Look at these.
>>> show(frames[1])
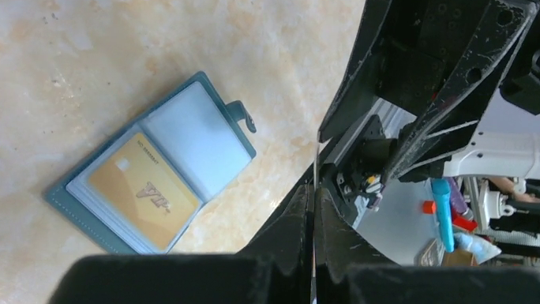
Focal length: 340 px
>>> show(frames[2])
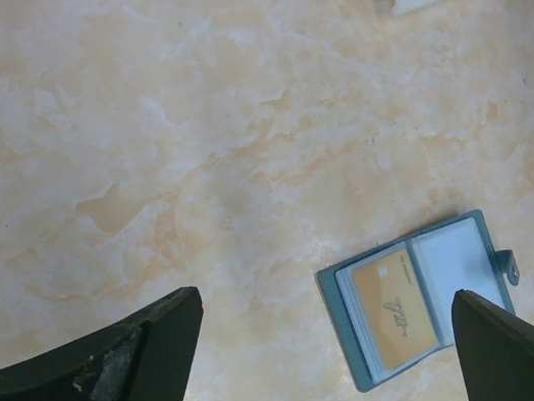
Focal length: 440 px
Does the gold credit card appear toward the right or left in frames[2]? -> Right.
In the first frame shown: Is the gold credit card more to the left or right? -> Left.
